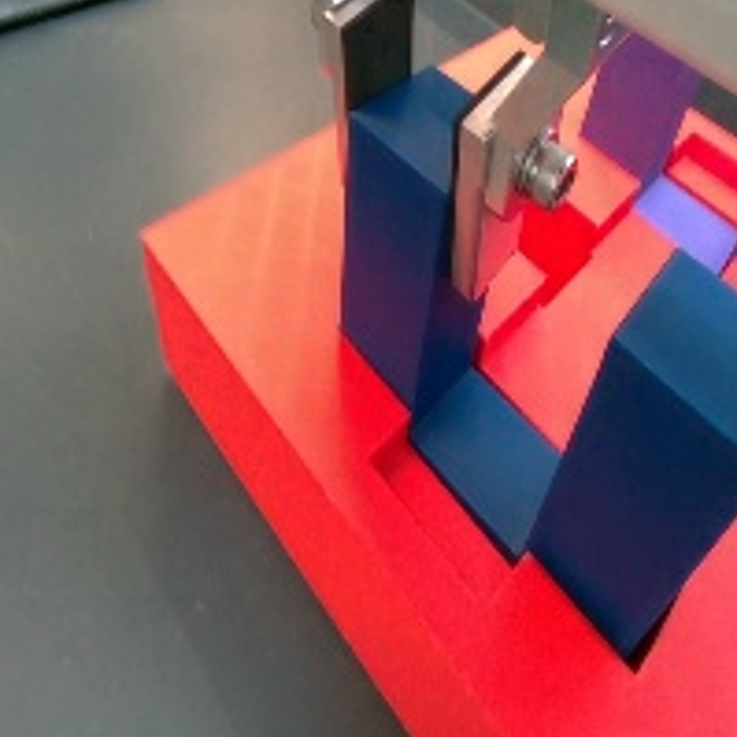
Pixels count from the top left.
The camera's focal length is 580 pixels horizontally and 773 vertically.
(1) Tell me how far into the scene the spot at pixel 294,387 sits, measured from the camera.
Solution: The distance between the lens and the spot at pixel 294,387 is 16.3 cm.
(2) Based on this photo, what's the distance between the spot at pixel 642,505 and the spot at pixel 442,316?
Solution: The segment joining the spot at pixel 642,505 and the spot at pixel 442,316 has a length of 5.9 cm.
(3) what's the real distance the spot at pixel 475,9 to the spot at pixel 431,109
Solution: The spot at pixel 475,9 and the spot at pixel 431,109 are 31.1 cm apart.
